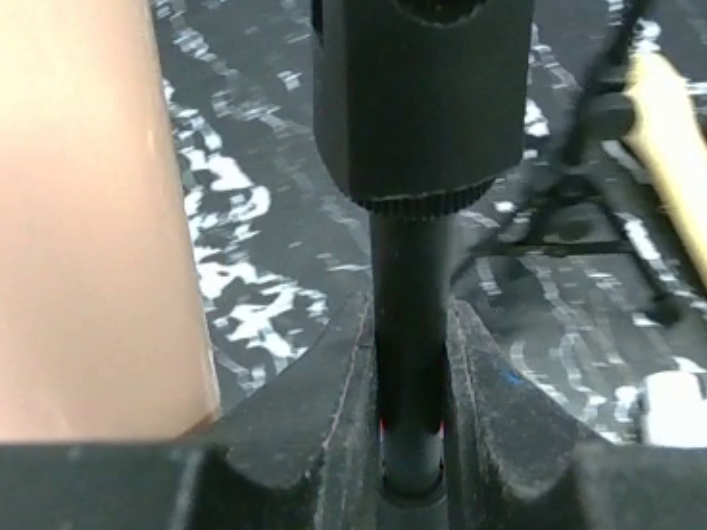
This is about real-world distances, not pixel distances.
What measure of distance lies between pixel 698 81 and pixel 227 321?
0.364 meters

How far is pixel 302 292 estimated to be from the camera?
41.8cm

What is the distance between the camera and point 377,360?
4.64 inches

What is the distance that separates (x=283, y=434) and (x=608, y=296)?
0.375 meters

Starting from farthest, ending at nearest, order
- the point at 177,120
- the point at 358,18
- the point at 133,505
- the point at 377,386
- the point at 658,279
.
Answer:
the point at 177,120
the point at 658,279
the point at 377,386
the point at 358,18
the point at 133,505

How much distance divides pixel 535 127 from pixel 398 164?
1.361 ft

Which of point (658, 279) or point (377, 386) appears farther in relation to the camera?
point (658, 279)

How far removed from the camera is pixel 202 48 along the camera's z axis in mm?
503

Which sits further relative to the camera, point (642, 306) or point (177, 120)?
point (177, 120)

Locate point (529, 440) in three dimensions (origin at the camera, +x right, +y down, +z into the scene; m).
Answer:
(0.018, 0.018, 0.078)

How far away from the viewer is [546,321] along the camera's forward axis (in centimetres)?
41.4

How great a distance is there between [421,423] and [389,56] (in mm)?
67

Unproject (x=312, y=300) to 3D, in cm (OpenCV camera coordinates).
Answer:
(-2.2, 1.9, 41.6)

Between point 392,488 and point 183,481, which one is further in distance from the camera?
point 392,488

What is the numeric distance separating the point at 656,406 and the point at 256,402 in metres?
0.328

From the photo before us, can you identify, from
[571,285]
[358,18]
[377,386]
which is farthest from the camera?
[571,285]

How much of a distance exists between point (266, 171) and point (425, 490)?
1.122 ft

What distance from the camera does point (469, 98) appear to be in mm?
86

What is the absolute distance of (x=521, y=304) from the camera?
41.9 centimetres

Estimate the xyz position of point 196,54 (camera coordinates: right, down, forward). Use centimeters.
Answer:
(-10.3, -13.9, 50.0)

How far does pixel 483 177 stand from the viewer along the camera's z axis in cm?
9.3

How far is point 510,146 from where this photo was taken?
0.091 m

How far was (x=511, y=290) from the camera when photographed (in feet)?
1.390
